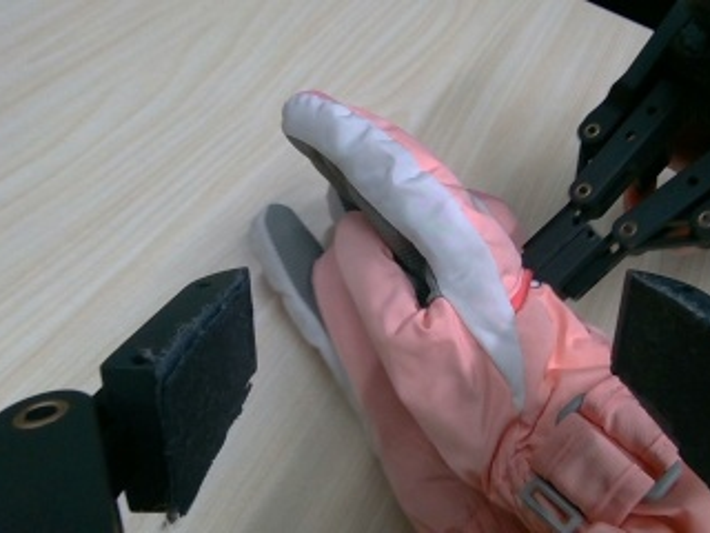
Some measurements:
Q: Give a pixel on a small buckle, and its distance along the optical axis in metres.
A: column 549, row 503, 0.126 metres
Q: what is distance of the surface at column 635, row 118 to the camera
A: approximately 0.156 metres
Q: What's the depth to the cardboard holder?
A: I can't spot any cardboard holder.
